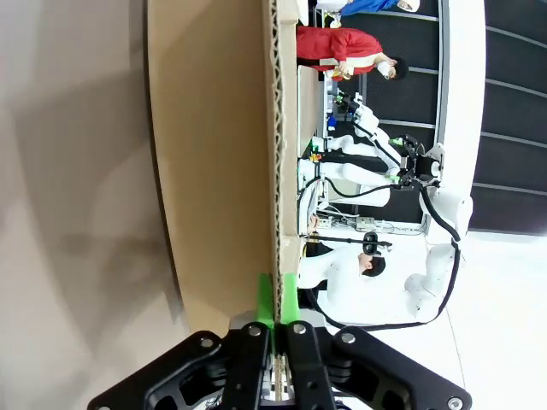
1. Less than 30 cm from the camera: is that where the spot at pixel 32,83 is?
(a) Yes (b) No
(a)
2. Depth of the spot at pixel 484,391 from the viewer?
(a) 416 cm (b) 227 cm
(b)
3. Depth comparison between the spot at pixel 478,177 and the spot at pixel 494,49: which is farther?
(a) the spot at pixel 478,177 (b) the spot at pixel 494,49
(a)
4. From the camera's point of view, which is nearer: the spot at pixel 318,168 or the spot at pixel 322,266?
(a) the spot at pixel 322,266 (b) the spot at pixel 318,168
(a)
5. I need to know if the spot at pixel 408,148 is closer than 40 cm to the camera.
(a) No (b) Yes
(a)
